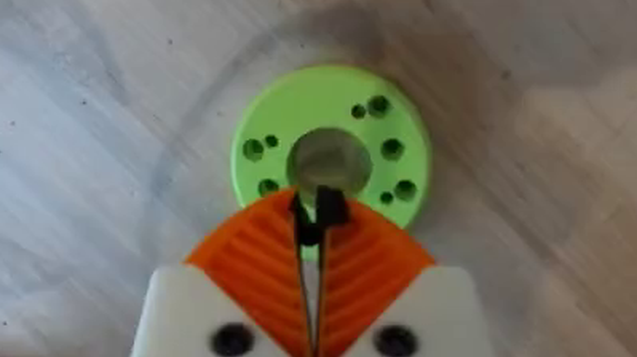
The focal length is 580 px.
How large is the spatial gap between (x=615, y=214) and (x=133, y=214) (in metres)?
0.239

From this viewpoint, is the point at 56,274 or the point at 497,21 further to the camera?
the point at 56,274

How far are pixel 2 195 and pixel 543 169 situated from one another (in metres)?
0.272

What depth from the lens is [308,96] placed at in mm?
263

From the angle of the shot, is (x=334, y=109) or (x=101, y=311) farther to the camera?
(x=101, y=311)

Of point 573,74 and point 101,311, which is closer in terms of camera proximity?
point 573,74

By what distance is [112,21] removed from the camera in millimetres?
276

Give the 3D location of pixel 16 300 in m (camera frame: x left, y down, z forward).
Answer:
(0.164, 0.066, 0.309)

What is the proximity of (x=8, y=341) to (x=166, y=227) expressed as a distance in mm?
115

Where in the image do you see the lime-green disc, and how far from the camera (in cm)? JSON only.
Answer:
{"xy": [331, 158], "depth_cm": 27.8}

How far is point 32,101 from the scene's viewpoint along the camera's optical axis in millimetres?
285

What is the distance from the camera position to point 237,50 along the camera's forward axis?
10.93 inches

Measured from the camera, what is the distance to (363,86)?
0.854ft

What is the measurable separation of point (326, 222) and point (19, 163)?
19.1 cm

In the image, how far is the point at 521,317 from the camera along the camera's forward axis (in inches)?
11.84

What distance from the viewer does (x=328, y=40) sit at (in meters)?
0.275

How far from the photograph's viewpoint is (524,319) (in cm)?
30.1

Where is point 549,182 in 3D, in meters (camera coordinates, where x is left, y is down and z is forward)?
(-0.112, 0.002, 0.286)

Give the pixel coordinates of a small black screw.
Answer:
[310, 235]
